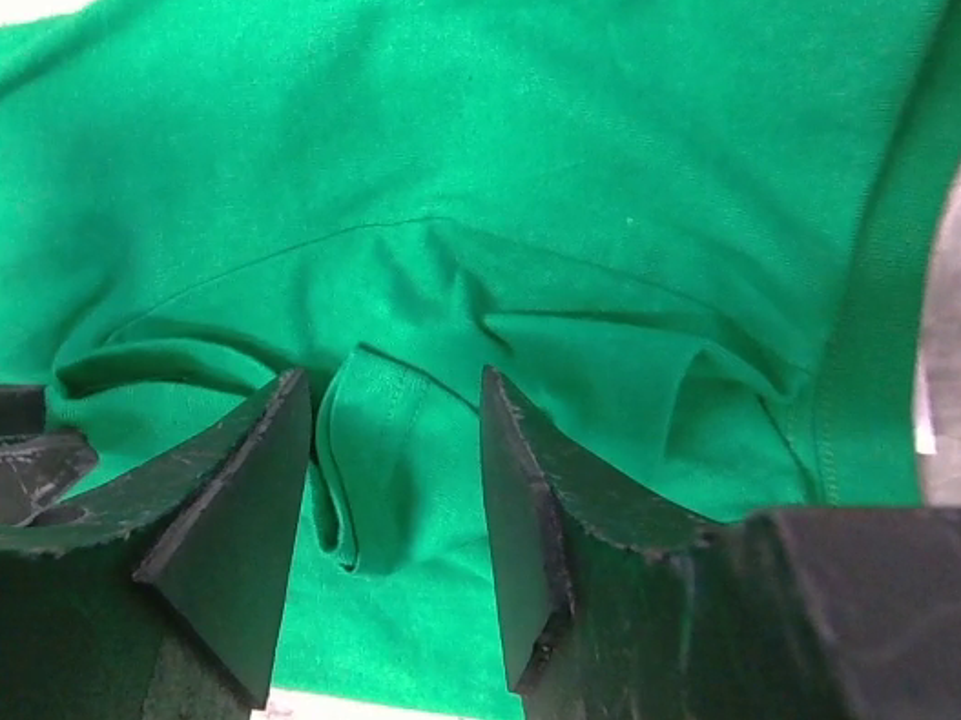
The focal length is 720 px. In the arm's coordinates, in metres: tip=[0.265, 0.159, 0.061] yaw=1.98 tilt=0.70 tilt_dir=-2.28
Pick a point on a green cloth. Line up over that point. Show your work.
Green cloth: at (611, 135)
Where the gripper would land: (444, 342)
Offset right in the picture ≈ 0.037 m
Offset up in the picture ≈ 0.050 m
Picture right, in the arm's axes = (cos(yaw), sin(yaw)) = (cos(1.98), sin(1.98)) = (-0.398, 0.917)
Picture up, in the arm's axes = (-sin(yaw), cos(yaw)) = (-0.917, -0.398)
Move = offset right * picture right + offset up * picture up = 0.037 * (-0.398, 0.917) + 0.050 * (-0.917, -0.398) = (-0.061, 0.014) m
Goal = tip + move = (0.265, 0.159) + (-0.061, 0.014) = (0.204, 0.173) m
Length of the move = sqrt((-0.061)^2 + 0.014^2) = 0.063 m
Lined up before the move (within 0.02 m)? 0.063 >= 0.02, so no
